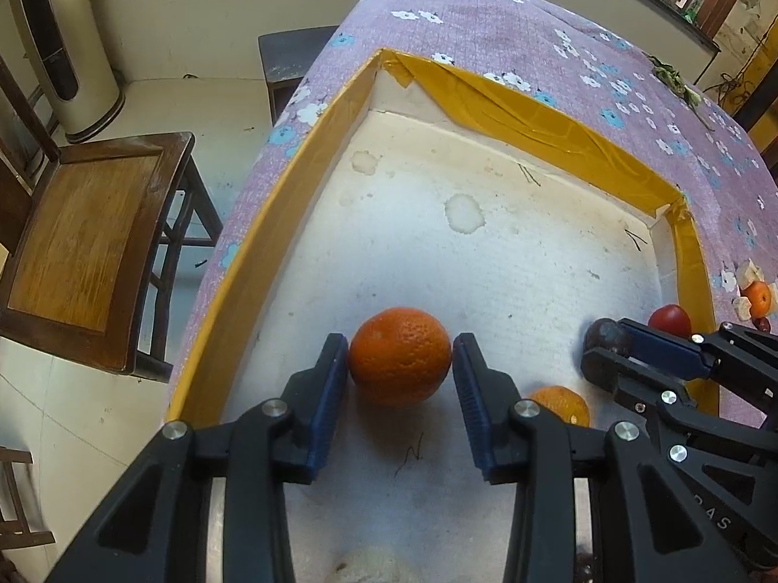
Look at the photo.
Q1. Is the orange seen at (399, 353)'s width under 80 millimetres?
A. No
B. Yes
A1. B

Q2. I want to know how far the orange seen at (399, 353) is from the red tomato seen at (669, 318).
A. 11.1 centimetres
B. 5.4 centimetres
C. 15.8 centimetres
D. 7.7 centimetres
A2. C

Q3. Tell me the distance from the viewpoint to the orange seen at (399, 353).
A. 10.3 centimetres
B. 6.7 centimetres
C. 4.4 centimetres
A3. A

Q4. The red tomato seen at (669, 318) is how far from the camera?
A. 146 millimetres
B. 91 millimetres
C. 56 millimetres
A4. A

